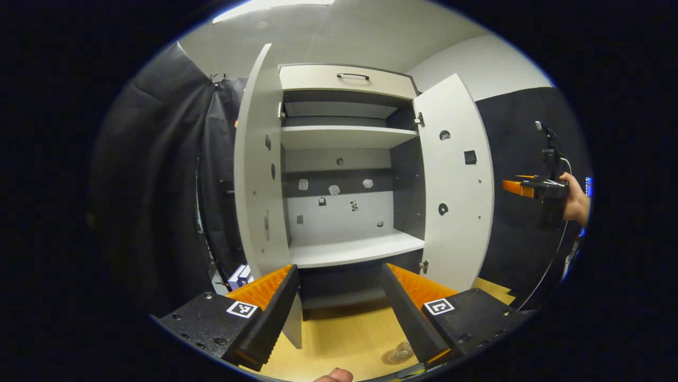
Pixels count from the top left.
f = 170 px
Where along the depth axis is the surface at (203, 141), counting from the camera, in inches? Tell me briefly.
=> The distance between the lens and the surface at (203, 141) is 23.5 inches.
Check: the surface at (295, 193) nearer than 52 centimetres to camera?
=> nope
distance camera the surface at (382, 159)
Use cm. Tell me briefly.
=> Looking through the camera, the surface at (382, 159) is about 76.3 centimetres away.
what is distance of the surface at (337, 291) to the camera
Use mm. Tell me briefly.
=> Along the camera's viewing axis, the surface at (337, 291) is 574 millimetres out.
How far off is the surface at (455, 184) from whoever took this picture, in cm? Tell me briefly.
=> The surface at (455, 184) sits 37.5 centimetres from the camera.
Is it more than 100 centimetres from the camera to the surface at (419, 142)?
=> nope
